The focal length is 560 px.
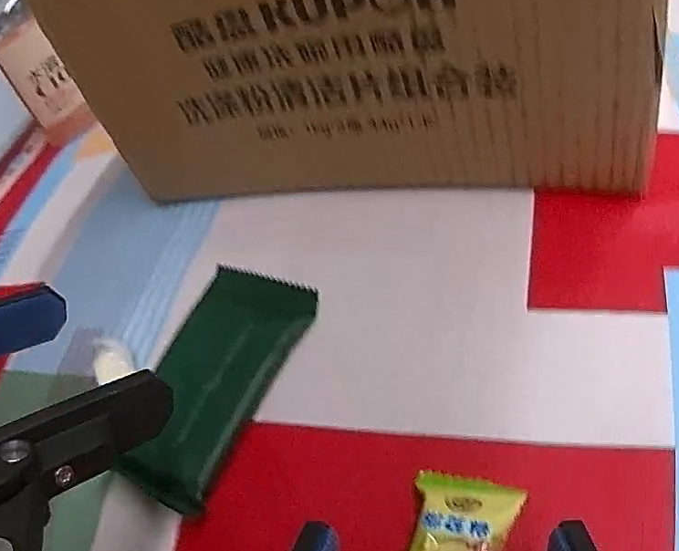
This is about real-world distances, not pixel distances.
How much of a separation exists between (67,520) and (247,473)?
8.3 cm

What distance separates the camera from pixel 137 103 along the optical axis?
226 mm

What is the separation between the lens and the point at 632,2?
13.3cm

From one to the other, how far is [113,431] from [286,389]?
7.4 centimetres

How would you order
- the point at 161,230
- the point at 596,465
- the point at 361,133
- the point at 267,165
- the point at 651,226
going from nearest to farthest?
the point at 596,465
the point at 651,226
the point at 361,133
the point at 267,165
the point at 161,230

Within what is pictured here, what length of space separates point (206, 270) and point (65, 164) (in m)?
0.222

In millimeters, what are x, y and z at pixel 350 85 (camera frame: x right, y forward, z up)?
(2, 193, 68)

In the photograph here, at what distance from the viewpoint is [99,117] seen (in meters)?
0.238

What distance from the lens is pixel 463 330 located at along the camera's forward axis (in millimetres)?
180

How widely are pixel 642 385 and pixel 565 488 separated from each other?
4.0cm

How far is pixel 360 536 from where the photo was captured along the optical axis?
0.146 m

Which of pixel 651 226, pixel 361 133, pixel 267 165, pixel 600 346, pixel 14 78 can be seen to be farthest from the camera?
pixel 14 78

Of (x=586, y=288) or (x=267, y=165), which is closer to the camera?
(x=586, y=288)

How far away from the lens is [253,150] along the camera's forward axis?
0.235 metres

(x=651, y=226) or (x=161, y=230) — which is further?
(x=161, y=230)

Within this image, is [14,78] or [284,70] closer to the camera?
[284,70]

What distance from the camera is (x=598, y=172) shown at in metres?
0.190

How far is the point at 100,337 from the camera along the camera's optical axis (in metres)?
0.239

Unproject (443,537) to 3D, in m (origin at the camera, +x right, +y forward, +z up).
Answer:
(0.024, 0.126, -0.064)

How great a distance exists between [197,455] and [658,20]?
19.4cm

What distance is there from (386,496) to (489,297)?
0.075 m

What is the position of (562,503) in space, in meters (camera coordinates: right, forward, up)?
(0.059, 0.133, -0.060)

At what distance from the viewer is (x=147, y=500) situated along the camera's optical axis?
0.177 metres
